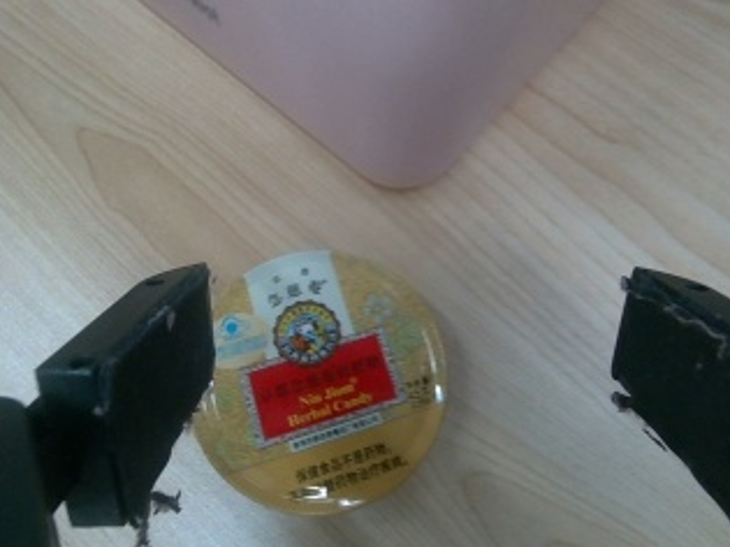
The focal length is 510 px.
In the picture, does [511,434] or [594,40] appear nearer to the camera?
[511,434]

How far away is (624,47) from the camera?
0.658 feet

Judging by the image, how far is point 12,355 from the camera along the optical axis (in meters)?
0.153

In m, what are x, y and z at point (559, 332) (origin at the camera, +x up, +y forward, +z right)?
(-0.019, 0.165, 0.064)

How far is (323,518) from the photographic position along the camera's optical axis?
14.5cm

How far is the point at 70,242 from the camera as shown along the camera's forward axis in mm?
165

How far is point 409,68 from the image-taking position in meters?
0.114

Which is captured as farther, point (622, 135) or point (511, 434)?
point (622, 135)

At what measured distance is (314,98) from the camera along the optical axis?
15.1 centimetres

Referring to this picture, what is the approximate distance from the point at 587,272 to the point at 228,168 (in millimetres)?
129

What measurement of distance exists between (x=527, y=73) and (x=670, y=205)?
2.78 inches

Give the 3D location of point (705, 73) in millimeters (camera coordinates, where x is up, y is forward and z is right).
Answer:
(80, 199, 136)

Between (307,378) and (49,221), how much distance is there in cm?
10.6

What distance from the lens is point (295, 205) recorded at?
0.567ft

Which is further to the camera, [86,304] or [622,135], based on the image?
[622,135]

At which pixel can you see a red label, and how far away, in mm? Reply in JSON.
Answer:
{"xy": [325, 388], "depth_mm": 133}

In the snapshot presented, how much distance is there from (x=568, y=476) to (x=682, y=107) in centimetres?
14.6

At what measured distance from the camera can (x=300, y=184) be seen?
175 millimetres
